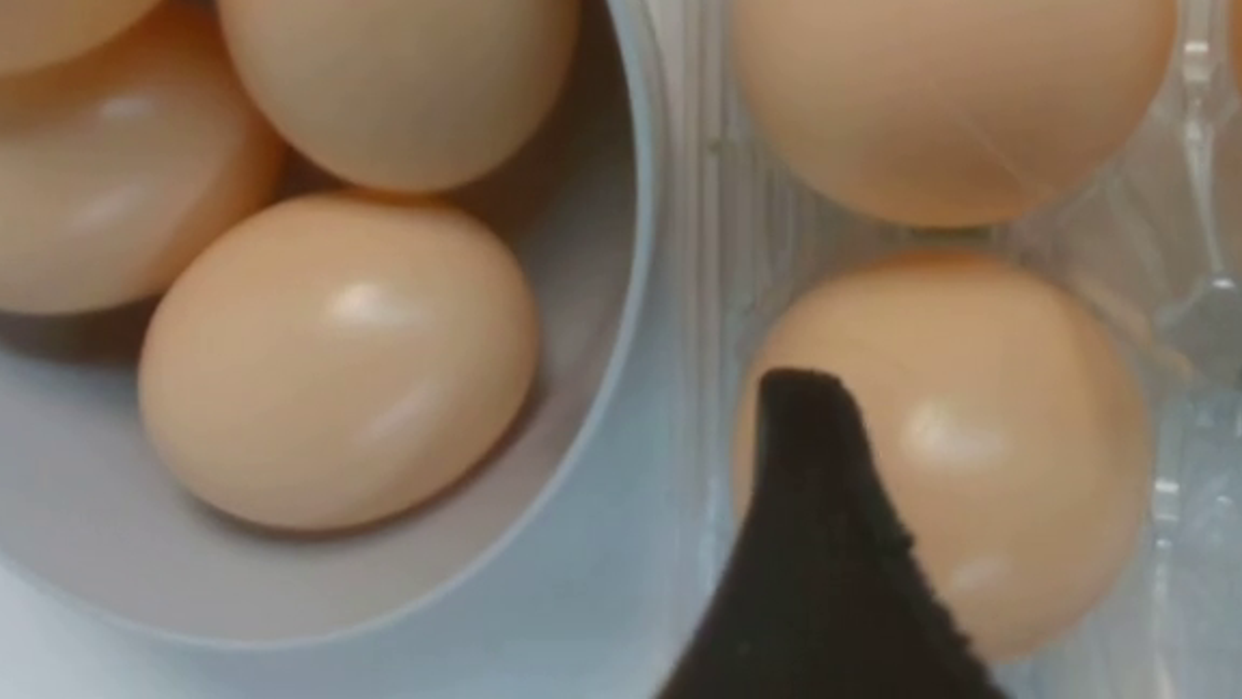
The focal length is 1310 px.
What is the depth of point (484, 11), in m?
0.154
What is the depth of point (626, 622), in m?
0.212
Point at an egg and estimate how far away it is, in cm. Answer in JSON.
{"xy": [945, 451], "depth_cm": 13.6}
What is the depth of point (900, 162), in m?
0.133
